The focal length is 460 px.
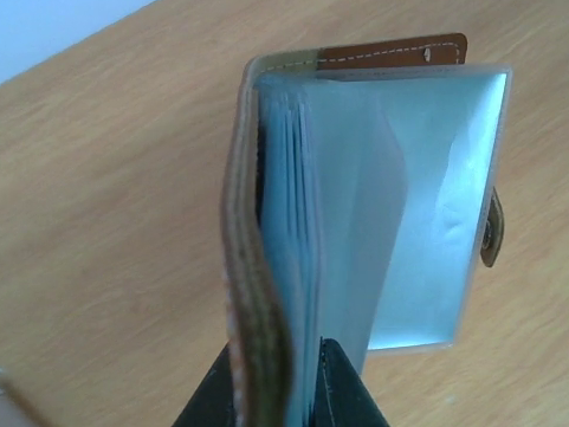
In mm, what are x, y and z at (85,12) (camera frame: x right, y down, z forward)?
(-216, -218, 491)

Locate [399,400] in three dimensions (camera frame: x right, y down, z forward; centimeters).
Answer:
(7.1, 11.6, 28.9)

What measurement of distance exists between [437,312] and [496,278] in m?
0.189

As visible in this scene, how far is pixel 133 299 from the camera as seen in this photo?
349 mm

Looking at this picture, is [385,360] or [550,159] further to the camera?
[550,159]

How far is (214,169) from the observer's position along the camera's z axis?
394 millimetres

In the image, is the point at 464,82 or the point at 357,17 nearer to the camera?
the point at 464,82

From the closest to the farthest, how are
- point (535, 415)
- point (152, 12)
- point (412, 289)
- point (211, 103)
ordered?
point (412, 289) → point (535, 415) → point (211, 103) → point (152, 12)

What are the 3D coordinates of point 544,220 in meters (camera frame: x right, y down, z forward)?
(0.185, 0.005, 0.329)

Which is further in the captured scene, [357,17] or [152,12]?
[152,12]

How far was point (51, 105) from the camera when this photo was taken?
465 millimetres

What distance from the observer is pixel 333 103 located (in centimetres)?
10.9

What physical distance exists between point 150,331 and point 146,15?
360mm

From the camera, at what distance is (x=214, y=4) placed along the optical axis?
1.644 ft

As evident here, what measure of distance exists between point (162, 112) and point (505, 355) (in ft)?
1.133

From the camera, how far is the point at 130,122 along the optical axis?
1.431 ft

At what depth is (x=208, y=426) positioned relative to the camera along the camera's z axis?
0.063 meters

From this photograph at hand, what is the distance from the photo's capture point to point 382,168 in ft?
0.402

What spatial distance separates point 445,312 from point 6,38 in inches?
20.06

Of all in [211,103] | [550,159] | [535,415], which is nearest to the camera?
[535,415]

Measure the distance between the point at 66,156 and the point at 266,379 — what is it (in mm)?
417

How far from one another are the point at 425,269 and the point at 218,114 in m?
0.319

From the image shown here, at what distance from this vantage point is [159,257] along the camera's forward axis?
0.363 meters
